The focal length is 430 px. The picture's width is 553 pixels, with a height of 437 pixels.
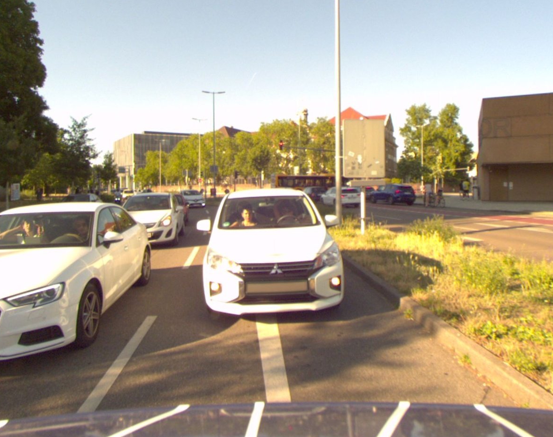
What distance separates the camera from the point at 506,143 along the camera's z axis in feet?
99.9

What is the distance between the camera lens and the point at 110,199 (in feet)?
154

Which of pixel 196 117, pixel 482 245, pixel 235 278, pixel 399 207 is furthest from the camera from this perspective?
pixel 196 117

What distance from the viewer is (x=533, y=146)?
98.0ft

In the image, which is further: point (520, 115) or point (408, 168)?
point (408, 168)

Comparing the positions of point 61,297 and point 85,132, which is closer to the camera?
point 61,297

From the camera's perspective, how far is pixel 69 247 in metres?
5.53

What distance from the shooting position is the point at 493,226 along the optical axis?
1683 centimetres

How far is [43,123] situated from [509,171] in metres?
36.5

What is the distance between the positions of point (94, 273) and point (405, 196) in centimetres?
2943

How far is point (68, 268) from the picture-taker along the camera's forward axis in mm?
4354

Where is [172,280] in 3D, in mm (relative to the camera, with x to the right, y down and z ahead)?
(-1906, 1106, 7823)

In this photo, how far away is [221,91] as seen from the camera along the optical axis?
1857 inches

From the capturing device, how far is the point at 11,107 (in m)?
29.5

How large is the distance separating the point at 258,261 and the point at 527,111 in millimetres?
31483

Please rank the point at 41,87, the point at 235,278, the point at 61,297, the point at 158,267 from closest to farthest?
the point at 61,297 → the point at 235,278 → the point at 158,267 → the point at 41,87

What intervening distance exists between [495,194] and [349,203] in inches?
518

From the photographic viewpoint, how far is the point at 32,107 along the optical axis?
29.9 m

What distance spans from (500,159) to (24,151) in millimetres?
29998

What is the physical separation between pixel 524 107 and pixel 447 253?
25.4 meters

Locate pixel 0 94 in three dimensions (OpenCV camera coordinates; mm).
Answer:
(-19860, -8884, 29439)

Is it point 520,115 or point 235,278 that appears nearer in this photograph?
point 235,278

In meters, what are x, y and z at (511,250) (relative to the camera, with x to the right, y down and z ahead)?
(5.90, 0.76, 11.14)
